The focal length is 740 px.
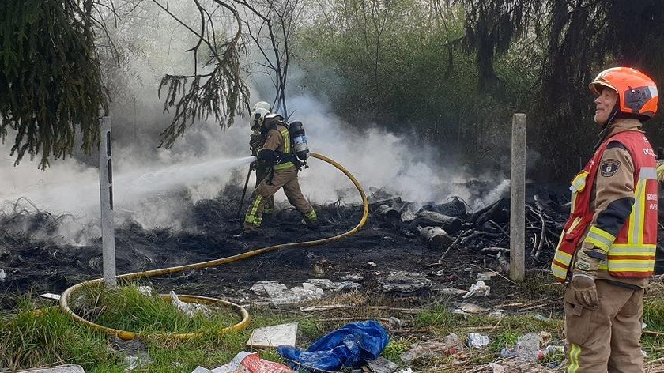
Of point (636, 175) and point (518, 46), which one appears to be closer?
point (636, 175)

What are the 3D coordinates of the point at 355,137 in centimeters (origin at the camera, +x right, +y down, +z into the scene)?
(53, -110, 1675)

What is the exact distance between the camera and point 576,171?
490 inches

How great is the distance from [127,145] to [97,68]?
11.4 meters

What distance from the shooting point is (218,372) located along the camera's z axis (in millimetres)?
4378

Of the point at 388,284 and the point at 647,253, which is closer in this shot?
the point at 647,253

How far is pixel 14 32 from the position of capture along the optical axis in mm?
4493

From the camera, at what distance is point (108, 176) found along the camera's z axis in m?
5.76

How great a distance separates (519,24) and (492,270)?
459 centimetres

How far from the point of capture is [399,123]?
56.3 ft

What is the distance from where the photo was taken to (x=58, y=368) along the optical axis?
3.92 metres

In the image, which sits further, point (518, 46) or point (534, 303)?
point (518, 46)

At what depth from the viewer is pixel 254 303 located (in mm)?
6598

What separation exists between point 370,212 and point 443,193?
1.94 meters

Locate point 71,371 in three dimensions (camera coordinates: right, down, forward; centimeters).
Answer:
(-133, 94, 386)

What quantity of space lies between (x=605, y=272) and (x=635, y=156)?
0.56m

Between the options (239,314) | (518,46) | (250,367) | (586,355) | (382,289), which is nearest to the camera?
(586,355)

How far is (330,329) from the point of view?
18.4 ft

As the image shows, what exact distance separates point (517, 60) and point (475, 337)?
10.5 m

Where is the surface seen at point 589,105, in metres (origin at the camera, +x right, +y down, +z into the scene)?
(3.98, -1.25, 11.35)

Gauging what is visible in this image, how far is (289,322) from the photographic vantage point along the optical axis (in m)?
5.75

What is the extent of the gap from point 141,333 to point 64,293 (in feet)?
2.43

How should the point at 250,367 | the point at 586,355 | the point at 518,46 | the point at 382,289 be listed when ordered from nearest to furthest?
the point at 586,355, the point at 250,367, the point at 382,289, the point at 518,46
